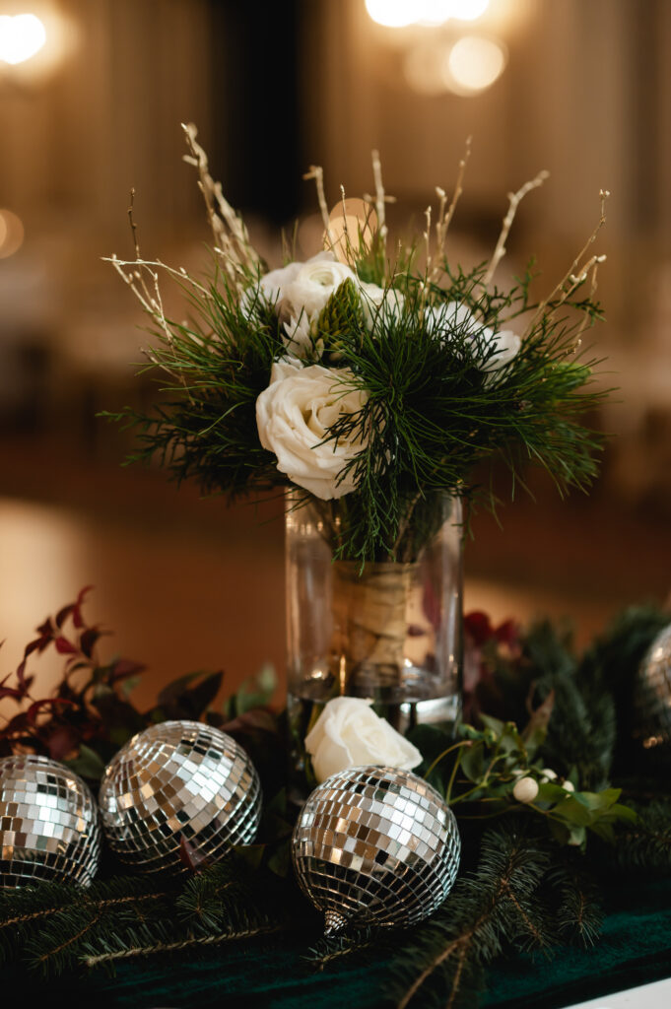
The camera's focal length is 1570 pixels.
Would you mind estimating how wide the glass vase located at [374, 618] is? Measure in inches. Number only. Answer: 3.8
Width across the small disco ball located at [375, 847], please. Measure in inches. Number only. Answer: 3.2
